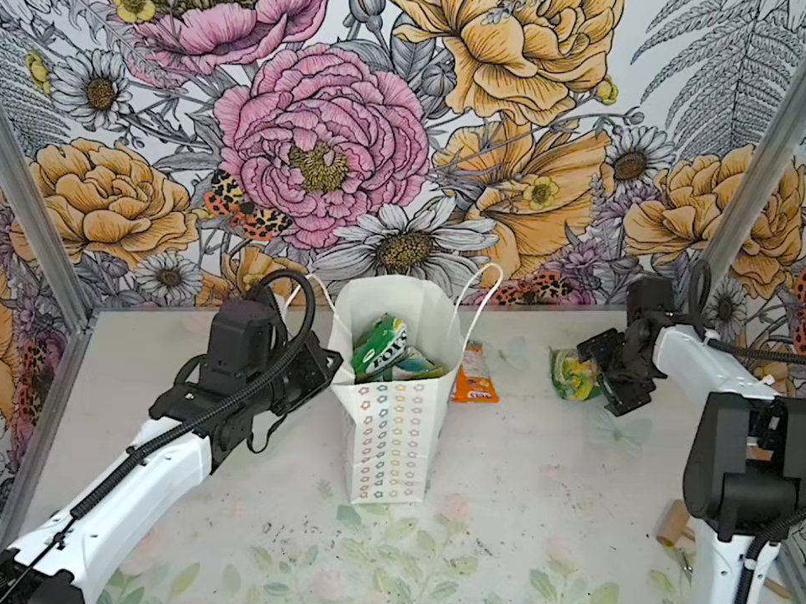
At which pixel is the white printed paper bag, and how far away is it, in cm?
(392, 428), 85.3 cm
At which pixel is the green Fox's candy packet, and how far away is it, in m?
(413, 362), 0.894 m
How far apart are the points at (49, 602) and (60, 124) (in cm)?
81.5
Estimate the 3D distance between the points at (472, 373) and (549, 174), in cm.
35.4
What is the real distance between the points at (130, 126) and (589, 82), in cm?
69.4
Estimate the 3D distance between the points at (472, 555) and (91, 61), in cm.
89.2
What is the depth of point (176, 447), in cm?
55.8
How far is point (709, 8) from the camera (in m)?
0.866
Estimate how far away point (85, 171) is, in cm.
103.9
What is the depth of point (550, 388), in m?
1.117
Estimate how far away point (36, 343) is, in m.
1.129
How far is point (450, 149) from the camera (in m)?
1.019
